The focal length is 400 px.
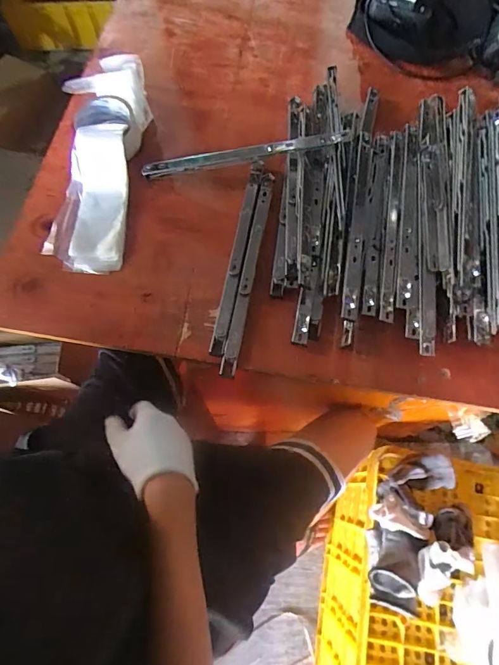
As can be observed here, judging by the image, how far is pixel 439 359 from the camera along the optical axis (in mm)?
503

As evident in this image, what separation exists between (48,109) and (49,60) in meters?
0.311

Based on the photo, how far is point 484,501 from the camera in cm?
78.3

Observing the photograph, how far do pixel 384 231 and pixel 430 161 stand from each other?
123 mm

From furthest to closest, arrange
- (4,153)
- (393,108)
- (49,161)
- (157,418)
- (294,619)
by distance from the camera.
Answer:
(4,153)
(294,619)
(393,108)
(49,161)
(157,418)

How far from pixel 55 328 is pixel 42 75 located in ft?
4.144

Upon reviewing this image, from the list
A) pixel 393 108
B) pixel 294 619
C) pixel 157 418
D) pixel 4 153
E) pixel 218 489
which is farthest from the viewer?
pixel 4 153

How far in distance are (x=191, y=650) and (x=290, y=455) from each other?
1.044 feet

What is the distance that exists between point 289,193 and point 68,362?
1.493 ft

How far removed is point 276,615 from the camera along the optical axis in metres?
0.963

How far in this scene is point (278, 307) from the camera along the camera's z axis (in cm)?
52.6

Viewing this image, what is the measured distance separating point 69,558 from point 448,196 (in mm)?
612

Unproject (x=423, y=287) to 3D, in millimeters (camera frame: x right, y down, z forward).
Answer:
(222, -57, 510)

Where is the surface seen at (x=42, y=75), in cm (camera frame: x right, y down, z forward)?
(-68.7, -85.4, 132.7)

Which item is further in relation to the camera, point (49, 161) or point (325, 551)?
point (325, 551)

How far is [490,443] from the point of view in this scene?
109.4cm

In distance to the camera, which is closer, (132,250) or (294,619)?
(132,250)

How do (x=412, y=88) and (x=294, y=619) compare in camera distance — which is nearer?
(x=412, y=88)

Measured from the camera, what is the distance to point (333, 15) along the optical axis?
2.352ft

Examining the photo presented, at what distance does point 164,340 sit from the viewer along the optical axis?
0.509 meters

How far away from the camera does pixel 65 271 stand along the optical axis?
0.535 m

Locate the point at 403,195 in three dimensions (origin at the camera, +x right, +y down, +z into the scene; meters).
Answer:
(0.215, -0.192, 0.559)

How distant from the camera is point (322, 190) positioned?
562 mm
